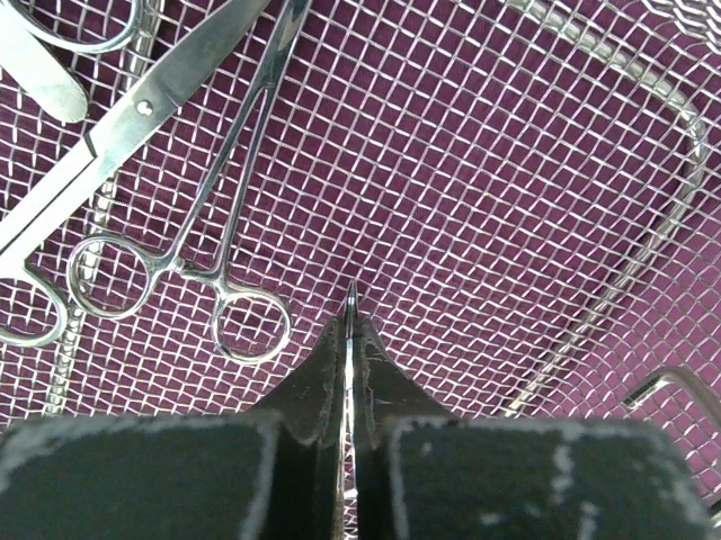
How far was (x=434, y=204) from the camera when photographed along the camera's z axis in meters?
0.137

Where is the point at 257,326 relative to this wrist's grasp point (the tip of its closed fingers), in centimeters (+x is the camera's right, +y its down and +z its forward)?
(-3.0, 0.0, 0.6)

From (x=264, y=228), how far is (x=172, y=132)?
0.034 metres

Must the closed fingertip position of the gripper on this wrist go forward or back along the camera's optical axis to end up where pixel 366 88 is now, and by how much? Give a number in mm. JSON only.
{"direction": "back", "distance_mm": 29}

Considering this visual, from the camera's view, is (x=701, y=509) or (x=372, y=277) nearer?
(x=701, y=509)

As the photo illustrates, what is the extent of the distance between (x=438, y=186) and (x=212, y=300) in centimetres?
7.6

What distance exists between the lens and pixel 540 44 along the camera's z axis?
117 millimetres

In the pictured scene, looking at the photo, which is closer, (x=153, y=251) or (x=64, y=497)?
(x=64, y=497)

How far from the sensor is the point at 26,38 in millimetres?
106

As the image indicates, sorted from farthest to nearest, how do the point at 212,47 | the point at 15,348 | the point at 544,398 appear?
the point at 544,398, the point at 15,348, the point at 212,47

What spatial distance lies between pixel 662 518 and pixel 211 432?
3.0cm

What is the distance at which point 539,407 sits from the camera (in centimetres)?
18.0

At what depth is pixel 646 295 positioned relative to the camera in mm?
156

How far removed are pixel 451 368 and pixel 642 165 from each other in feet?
0.279

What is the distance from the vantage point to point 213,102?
11.9cm

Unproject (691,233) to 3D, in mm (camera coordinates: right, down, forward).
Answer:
(99, -11, 145)

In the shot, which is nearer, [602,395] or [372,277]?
[372,277]

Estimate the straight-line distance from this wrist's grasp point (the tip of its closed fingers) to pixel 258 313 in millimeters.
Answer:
30

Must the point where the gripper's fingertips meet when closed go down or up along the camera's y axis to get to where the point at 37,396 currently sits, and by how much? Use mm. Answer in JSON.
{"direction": "down", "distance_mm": 26}

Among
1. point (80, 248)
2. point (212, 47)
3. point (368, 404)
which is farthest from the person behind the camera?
point (80, 248)

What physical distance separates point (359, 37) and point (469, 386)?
11.9 centimetres

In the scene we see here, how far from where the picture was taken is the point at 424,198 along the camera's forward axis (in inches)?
5.34

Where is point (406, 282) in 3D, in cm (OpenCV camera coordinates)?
(1.4, 0.4, 14.8)

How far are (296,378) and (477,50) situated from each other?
8.8 centimetres

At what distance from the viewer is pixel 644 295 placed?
15.6cm

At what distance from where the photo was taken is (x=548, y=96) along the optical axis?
12.3 centimetres

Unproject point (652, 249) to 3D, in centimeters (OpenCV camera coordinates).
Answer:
(8.9, -0.6, 14.7)
